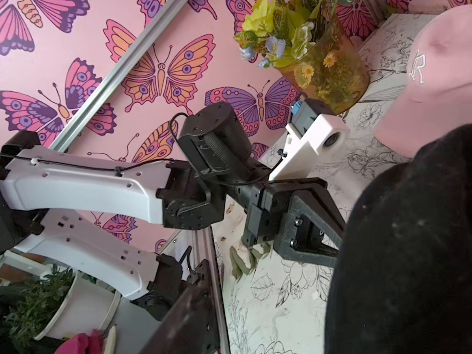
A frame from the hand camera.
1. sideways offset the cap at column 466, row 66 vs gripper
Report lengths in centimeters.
24.0 cm right
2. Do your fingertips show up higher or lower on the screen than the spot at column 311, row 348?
higher
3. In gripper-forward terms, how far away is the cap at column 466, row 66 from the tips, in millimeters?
286 mm
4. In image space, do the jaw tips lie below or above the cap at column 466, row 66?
below
